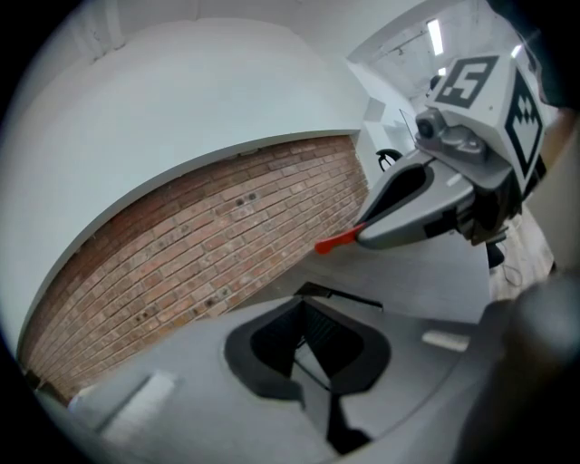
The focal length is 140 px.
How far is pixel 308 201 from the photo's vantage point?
0.81 metres

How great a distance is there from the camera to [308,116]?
665 millimetres

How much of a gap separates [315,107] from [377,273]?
98.3 centimetres

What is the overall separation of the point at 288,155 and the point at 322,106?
444mm

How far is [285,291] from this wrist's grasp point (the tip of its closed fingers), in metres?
0.50

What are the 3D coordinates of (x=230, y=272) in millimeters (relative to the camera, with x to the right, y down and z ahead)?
(-300, 204, 598)

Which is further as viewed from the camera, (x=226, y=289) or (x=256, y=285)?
(x=256, y=285)

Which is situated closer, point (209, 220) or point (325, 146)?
point (209, 220)

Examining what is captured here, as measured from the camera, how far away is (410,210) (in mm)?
86

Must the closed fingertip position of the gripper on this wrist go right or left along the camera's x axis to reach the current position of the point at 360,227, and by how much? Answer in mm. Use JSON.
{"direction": "right", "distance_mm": 56}

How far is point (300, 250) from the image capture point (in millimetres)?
781

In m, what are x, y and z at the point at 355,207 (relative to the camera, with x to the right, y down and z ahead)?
(0.492, -0.179, 1.025)

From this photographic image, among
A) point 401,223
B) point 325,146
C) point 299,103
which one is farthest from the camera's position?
point 325,146

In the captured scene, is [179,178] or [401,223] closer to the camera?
[401,223]

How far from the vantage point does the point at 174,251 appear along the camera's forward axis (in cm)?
48.2

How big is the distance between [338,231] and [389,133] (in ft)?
5.29

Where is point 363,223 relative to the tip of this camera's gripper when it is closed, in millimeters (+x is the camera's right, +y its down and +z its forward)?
(60, -59, 14)

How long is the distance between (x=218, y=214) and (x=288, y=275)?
44.8 centimetres

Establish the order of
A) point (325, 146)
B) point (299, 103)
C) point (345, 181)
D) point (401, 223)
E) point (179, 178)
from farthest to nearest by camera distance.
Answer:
1. point (345, 181)
2. point (325, 146)
3. point (299, 103)
4. point (179, 178)
5. point (401, 223)

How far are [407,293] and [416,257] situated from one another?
0.509ft

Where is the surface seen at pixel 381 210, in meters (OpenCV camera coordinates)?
(0.089, -0.019, 0.124)

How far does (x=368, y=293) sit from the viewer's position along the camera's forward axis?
0.36m

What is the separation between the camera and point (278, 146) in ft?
2.35

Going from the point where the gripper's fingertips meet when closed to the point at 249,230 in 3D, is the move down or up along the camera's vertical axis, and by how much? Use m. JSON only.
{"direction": "up", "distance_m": 0.048}

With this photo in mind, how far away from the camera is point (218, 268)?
0.57 metres

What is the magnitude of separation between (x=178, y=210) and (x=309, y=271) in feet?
2.15

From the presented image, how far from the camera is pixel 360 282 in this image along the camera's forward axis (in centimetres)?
41.8
